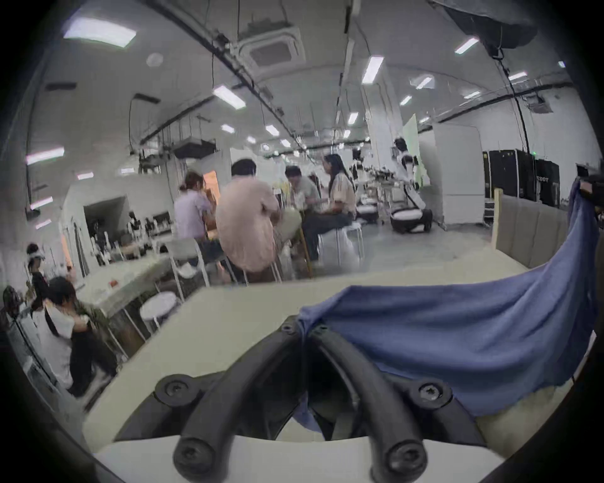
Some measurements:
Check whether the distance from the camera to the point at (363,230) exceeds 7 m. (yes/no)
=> No.
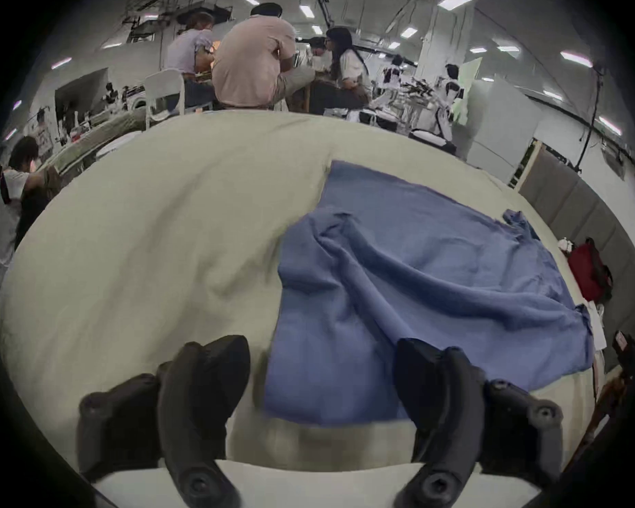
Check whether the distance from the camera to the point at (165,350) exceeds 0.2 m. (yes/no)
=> No.
